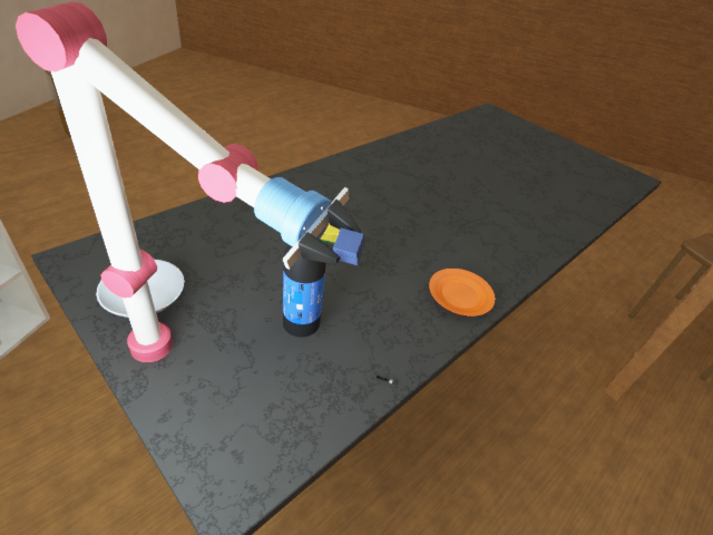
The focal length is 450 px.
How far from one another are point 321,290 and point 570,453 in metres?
1.32

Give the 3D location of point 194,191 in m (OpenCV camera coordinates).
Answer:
(-0.920, -0.433, 2.537)

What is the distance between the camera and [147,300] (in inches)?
28.84

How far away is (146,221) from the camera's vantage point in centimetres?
109.2

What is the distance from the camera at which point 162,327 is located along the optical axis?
2.698 feet

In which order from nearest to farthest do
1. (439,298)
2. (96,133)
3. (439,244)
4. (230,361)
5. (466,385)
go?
1. (96,133)
2. (230,361)
3. (439,298)
4. (439,244)
5. (466,385)

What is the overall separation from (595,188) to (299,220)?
1324 mm

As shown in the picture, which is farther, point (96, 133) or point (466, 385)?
point (466, 385)

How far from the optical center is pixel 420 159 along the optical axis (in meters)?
1.50

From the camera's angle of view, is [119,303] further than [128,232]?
Yes

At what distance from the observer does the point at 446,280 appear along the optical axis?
1.05m

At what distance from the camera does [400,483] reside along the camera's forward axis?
4.827 feet

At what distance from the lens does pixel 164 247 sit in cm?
103.0

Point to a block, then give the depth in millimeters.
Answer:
(349, 245), 521 millimeters

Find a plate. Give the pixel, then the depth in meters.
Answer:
(461,292), 1.035 meters

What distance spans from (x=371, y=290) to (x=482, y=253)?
342mm

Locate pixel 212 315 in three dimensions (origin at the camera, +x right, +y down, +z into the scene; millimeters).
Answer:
(-291, 98, 900)

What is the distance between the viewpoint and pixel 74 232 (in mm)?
2166

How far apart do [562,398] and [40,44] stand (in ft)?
6.30
